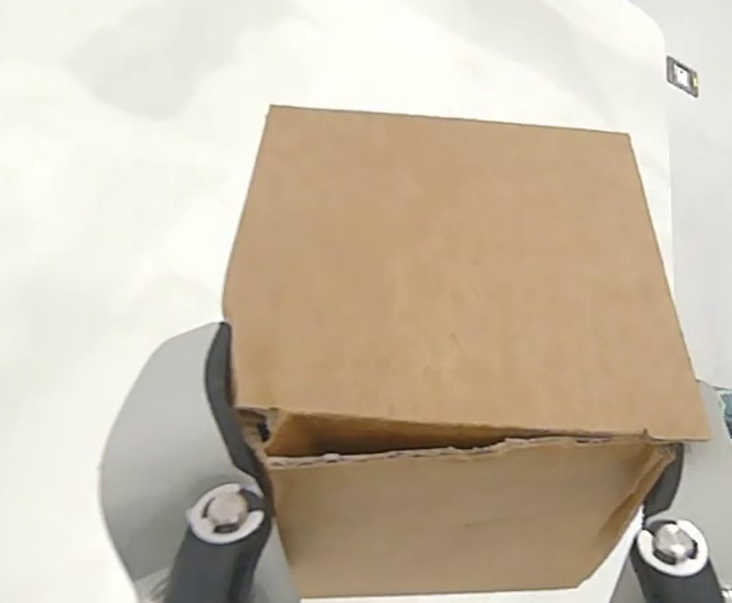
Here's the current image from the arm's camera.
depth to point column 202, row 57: 38.3 cm.
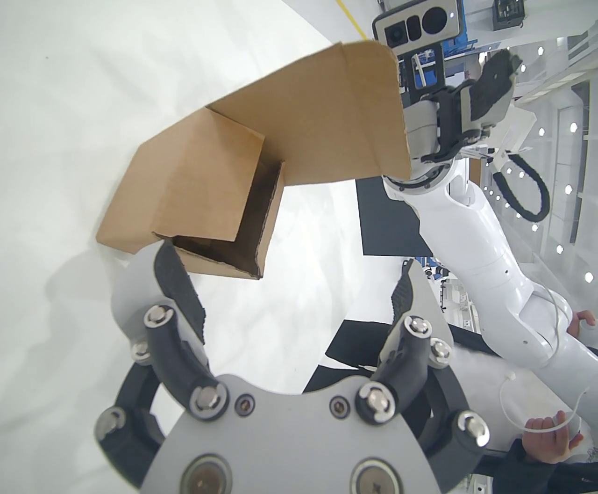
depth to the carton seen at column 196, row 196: 11.6 cm.
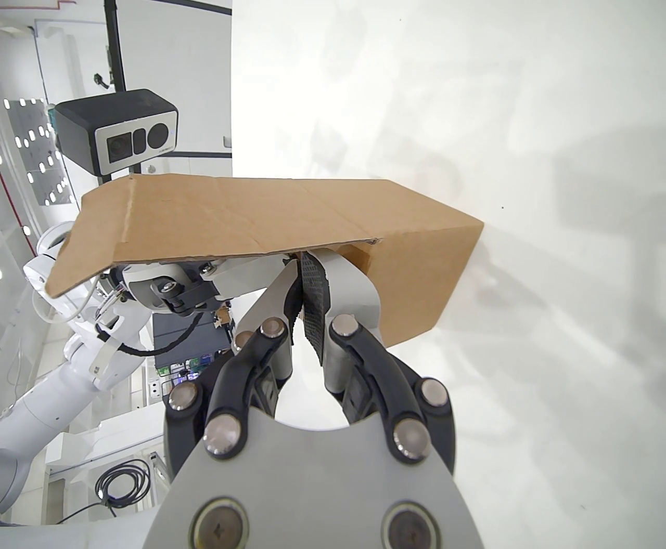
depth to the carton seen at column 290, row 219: 10.2 cm.
